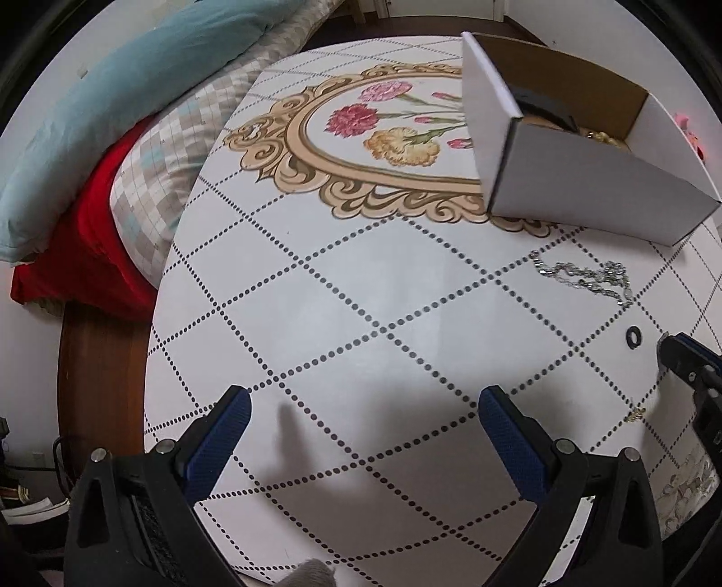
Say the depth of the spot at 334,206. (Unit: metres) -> 0.164 metres
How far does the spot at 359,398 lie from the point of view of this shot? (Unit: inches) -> 5.2 inches
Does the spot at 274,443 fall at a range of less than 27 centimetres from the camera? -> Yes
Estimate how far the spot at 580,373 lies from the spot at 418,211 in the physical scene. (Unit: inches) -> 5.1 inches
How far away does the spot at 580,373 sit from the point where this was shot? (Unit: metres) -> 0.110 metres
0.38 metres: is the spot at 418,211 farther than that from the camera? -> No
